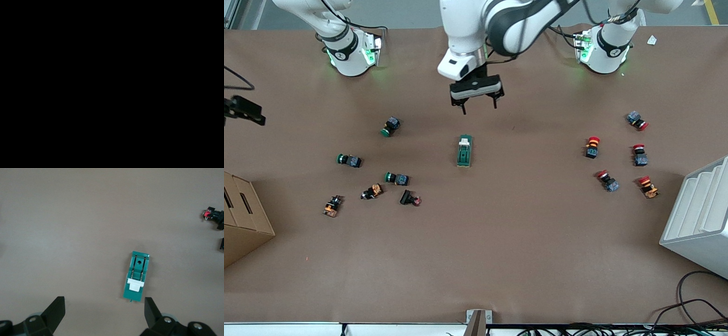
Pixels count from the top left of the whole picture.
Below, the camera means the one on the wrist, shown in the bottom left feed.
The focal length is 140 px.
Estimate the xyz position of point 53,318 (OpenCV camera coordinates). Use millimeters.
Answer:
(-54, 60, 123)

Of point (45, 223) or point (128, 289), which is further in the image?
point (45, 223)

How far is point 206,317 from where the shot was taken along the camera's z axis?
32.6cm

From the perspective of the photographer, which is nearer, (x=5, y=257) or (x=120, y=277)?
(x=120, y=277)

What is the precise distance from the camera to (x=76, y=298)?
0.37 m

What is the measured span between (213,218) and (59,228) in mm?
434

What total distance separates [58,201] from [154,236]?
0.32m

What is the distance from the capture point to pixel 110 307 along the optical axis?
35.4cm

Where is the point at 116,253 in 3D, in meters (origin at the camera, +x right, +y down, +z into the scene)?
(0.010, -0.001, 0.379)

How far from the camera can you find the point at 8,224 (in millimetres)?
434

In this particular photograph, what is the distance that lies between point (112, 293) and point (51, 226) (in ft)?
0.89

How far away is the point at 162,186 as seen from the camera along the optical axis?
1.313ft

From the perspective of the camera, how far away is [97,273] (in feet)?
1.23

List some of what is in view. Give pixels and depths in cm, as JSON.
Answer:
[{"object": "load switch", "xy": [137, 276], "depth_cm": 32.5}]

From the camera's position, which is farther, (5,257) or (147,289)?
(5,257)

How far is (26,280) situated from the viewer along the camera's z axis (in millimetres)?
393

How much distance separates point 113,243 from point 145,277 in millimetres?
127

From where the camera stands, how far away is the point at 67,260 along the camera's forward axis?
39.1 centimetres
